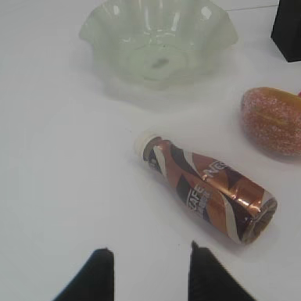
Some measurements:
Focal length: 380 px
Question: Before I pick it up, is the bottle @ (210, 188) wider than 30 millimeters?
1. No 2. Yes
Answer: 2

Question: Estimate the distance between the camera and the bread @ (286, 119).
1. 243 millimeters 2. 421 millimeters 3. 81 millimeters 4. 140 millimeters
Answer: 2

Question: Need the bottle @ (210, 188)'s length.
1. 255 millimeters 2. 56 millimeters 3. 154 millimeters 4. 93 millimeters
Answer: 3

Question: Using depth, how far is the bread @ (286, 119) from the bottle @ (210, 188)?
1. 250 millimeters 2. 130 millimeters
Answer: 2

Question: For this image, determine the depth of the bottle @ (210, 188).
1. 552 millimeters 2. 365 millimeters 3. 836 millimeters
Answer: 2

